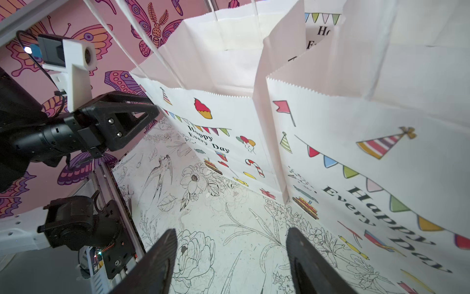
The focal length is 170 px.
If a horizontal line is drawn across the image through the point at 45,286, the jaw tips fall above it.
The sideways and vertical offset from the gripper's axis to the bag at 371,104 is 6.9 centimeters right and 6.8 centimeters up.
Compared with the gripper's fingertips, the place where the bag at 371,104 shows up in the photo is higher.
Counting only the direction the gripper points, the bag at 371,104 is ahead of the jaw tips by 1.9 centimeters.
